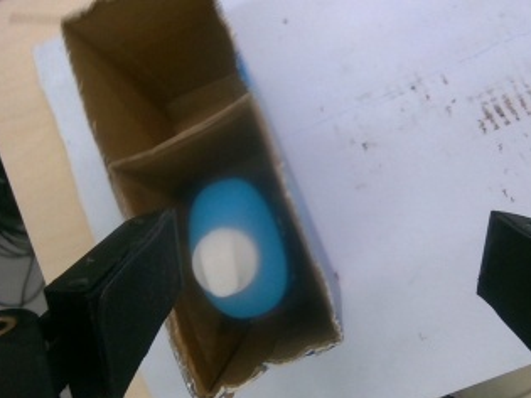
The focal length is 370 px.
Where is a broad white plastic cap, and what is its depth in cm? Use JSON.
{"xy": [225, 260], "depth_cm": 17.4}
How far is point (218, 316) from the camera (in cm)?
28.3
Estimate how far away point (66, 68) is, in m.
0.405
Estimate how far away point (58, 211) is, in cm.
41.3
